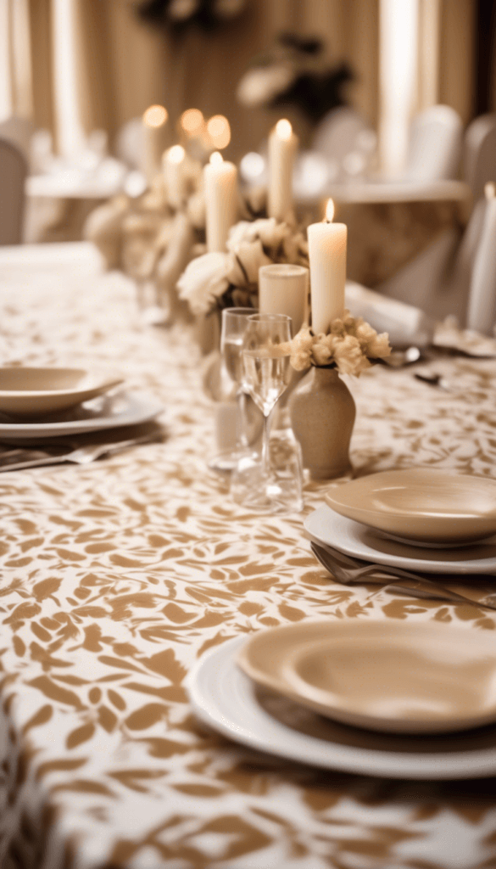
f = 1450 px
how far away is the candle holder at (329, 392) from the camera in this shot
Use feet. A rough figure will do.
5 feet
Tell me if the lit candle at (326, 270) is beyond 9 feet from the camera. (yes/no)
no
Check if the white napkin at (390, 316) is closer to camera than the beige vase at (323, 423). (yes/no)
no
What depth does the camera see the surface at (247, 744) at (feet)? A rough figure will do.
3 feet
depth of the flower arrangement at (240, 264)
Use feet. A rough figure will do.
5 feet
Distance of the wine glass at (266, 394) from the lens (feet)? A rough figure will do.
5 feet
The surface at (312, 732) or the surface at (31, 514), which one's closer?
the surface at (312, 732)
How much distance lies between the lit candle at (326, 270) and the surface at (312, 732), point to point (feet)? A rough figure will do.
2 feet
